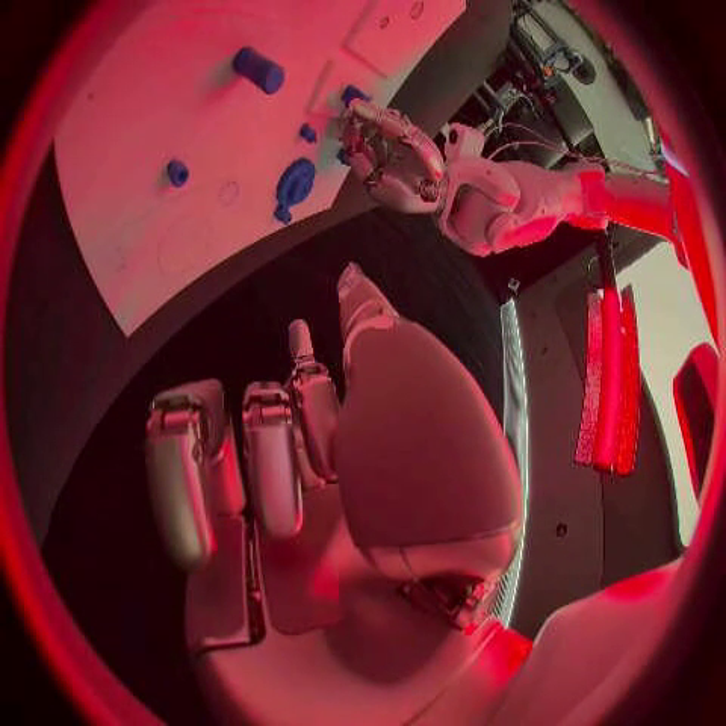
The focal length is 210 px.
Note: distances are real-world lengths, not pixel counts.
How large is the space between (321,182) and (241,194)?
6.32 inches

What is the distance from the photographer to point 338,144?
0.764 feet

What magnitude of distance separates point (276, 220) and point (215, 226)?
11.3 cm

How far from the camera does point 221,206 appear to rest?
162mm

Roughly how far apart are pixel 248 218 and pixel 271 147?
83 millimetres

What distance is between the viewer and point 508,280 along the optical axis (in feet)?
7.163

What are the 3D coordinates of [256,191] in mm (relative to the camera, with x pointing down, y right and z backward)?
(-161, -119, -190)

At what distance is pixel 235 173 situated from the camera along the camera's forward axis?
0.479 feet

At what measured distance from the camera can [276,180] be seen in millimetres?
203

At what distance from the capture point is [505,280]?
2.194 metres

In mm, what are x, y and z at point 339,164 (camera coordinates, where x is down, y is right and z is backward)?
(-267, -30, -280)

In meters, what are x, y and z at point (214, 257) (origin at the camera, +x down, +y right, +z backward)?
(-0.106, -0.182, -0.207)

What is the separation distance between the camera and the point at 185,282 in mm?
186

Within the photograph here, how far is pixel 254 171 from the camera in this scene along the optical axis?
0.544 feet

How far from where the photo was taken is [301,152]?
0.196 meters
